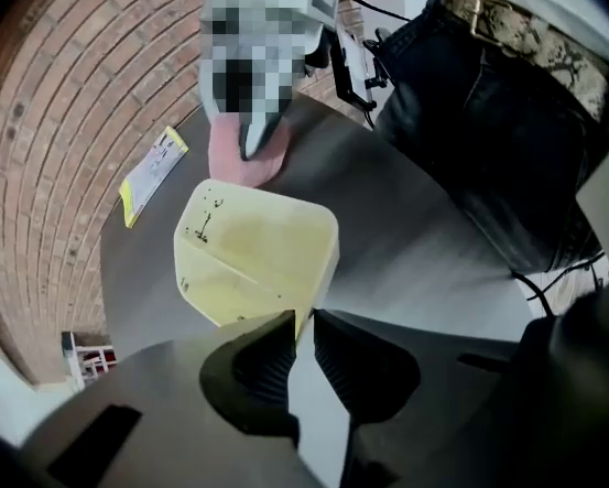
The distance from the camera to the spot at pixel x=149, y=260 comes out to twenty-seven centimetres.
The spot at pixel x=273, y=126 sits thirteen centimetres from the camera.
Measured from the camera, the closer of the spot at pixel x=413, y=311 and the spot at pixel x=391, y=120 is the spot at pixel x=413, y=311.
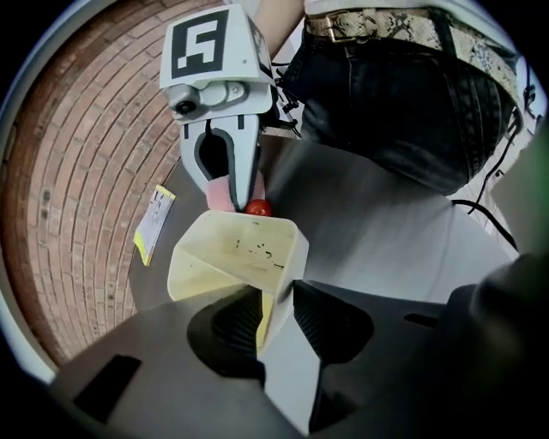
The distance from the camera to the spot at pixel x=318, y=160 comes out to twenty-one centimetres.
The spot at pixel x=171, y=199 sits thirty-five centimetres from the camera.
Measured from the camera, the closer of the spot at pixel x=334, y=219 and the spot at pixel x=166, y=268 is the spot at pixel x=334, y=219.
